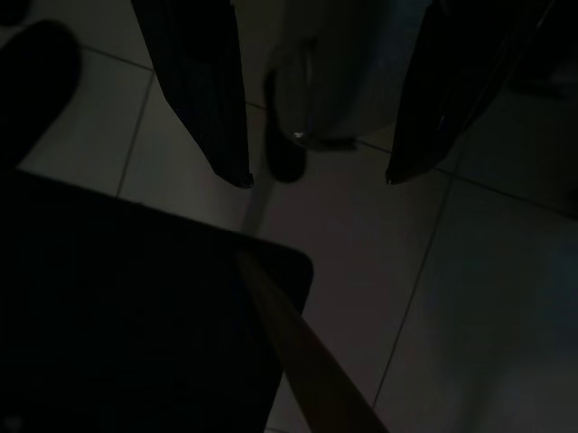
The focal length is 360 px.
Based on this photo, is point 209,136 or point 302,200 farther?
point 302,200

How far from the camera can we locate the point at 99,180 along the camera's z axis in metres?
0.664

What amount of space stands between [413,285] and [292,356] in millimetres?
455

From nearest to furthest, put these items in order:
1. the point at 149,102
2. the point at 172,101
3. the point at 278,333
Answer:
1. the point at 172,101
2. the point at 278,333
3. the point at 149,102

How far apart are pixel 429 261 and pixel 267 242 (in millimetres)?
332

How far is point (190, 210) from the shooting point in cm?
68.3

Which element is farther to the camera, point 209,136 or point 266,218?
point 266,218

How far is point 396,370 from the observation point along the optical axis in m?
0.752

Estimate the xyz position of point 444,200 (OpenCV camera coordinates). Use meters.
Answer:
(0.313, -0.048, 0.717)

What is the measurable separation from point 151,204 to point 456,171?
599 mm

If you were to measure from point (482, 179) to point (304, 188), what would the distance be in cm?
36.2

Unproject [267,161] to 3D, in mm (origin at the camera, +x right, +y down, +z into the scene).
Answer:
(-40, -119, 677)

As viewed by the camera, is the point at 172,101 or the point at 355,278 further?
the point at 355,278

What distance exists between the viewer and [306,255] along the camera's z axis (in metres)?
0.705

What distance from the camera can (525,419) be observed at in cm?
80.3

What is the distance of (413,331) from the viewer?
746mm

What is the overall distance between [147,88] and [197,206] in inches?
9.05

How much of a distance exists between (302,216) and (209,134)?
61.4 cm

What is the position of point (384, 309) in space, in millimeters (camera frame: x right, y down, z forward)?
(196, 176, 735)

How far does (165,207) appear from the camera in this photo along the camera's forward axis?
0.679 m

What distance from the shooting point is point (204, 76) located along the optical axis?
71 millimetres

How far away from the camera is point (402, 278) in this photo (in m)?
0.730

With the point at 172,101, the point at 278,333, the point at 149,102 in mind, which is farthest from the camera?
the point at 149,102
